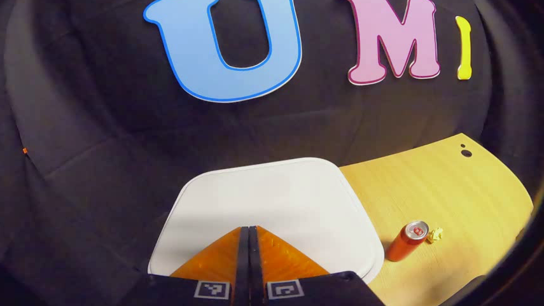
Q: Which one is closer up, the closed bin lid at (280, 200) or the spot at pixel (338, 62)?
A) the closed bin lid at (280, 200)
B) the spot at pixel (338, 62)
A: A
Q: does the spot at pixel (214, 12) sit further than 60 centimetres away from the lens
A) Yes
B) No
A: B
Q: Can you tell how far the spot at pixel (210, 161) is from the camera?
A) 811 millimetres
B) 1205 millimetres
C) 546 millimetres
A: C
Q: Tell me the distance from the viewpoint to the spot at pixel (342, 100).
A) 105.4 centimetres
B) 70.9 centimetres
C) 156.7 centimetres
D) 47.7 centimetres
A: D
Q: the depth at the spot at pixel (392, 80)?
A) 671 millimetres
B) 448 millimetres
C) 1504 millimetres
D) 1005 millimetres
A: B
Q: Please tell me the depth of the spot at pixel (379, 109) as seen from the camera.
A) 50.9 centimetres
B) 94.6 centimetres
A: A
